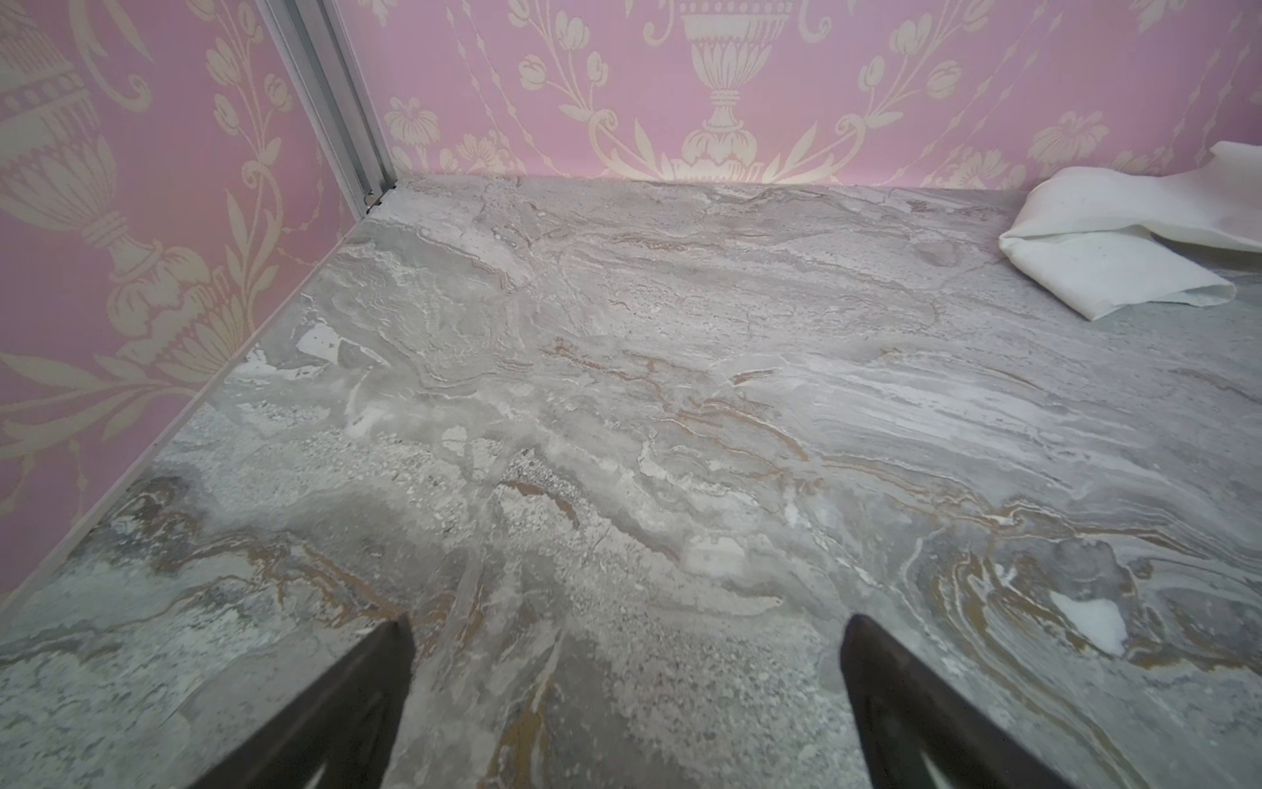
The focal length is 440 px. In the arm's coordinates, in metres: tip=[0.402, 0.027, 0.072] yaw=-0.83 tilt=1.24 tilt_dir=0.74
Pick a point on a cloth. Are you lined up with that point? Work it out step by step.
Cloth: pixel (1080, 239)
Going straight down, the gripper lands at: (622, 707)
Offset right in the image ≈ 0.289 m
Offset up in the image ≈ 0.223 m
Image right, in the arm's axes = (cos(yaw), sin(yaw)) = (cos(-0.83), sin(-0.83)) = (0.675, -0.738)
Image up, in the arm's axes = (-sin(yaw), cos(yaw)) = (0.738, 0.675)
Move = offset right × image right + offset up × image up = 0.289 × (0.675, -0.738) + 0.223 × (0.738, 0.675) = (0.360, -0.063) m
Target = tip + move = (0.402, 0.027) + (0.360, -0.063) = (0.762, -0.036) m
Distance to move = √(0.360² + (-0.063)²) = 0.365 m
Lined up (within 0.02 m)? 0.365 ≥ 0.02, so no
